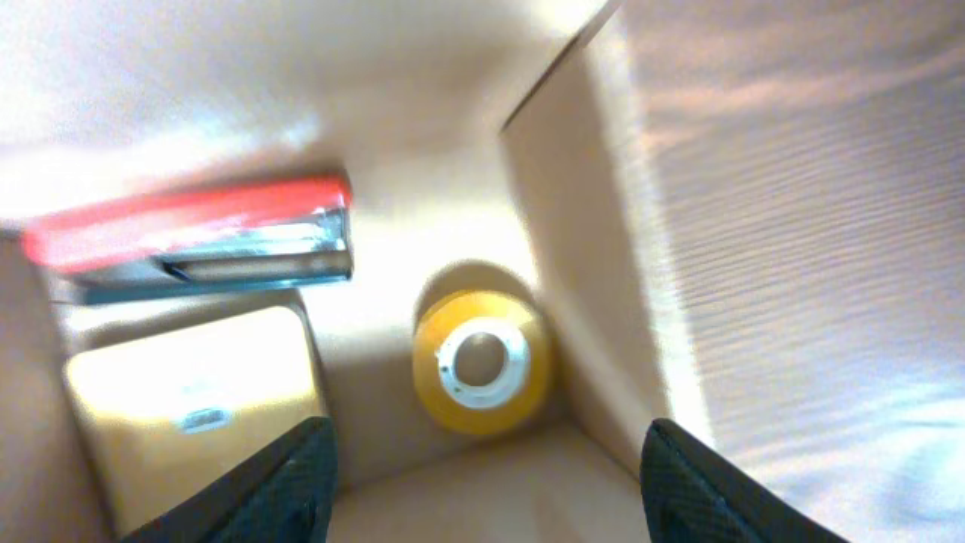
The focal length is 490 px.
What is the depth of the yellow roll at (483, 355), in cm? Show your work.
Physical size ≈ 5.6 cm
Endpoints: (483, 291), (483, 433)
Apparent size = 433 − 291 = 142 px
Depth = focal length × physical size / apparent size = 490 × 5.6 / 142 = 19.3 cm
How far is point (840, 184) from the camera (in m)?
0.241
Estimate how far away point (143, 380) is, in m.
0.173
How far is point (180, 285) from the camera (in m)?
0.174
